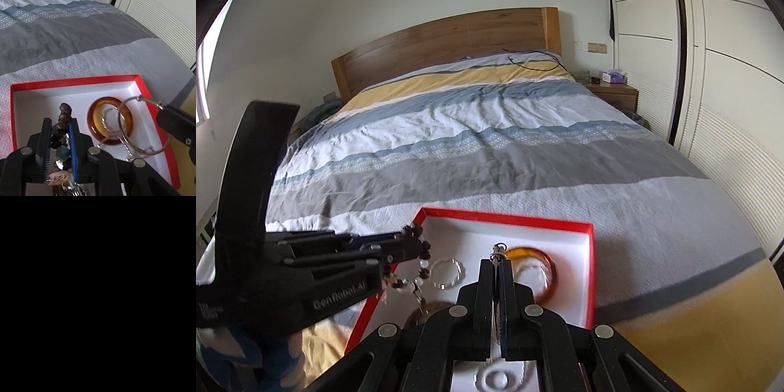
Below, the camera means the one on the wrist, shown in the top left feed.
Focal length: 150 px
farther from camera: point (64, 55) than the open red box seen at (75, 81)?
yes
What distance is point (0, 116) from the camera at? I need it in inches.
6.5
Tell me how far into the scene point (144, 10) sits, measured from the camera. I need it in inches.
40.4
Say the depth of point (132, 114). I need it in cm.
24.7
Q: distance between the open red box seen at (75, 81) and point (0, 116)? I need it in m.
0.114
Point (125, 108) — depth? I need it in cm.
23.4
